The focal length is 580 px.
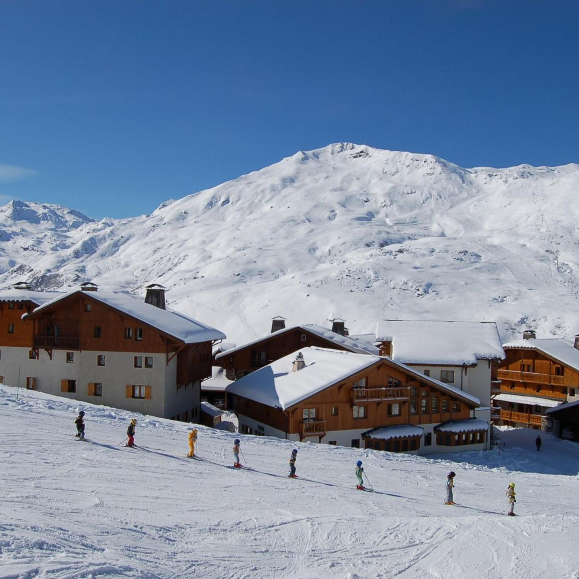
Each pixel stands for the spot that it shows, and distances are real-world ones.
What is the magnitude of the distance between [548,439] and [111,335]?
3267cm

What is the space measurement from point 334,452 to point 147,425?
869cm

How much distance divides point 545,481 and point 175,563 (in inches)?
817

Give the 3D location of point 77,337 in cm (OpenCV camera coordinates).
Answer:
(-1344, 308, 3688)

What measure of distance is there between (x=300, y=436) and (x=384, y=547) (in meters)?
17.7

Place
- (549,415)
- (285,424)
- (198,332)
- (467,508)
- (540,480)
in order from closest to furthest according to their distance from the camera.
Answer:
(467,508) < (540,480) < (285,424) < (198,332) < (549,415)

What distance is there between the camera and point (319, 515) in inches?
646

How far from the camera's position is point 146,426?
26.5 meters

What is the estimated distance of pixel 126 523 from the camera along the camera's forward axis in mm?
13672

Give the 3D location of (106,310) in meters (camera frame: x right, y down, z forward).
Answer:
(-11.53, 1.33, 36.56)

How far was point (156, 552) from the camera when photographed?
40.1ft

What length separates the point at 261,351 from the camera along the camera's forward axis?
48.9 m

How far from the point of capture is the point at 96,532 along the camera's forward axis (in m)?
12.6

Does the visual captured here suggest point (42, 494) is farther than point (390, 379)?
No

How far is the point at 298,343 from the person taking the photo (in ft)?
157

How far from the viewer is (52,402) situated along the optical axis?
2867 centimetres

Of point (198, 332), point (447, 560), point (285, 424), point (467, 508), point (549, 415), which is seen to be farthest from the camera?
point (549, 415)

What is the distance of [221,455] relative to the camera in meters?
22.8

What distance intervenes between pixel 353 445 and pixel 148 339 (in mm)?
13900

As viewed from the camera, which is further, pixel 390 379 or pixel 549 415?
pixel 549 415

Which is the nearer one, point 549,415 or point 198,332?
point 198,332

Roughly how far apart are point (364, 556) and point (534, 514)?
9.62 meters

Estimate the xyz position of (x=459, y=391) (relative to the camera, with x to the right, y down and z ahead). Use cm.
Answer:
(1080, 649, 3684)
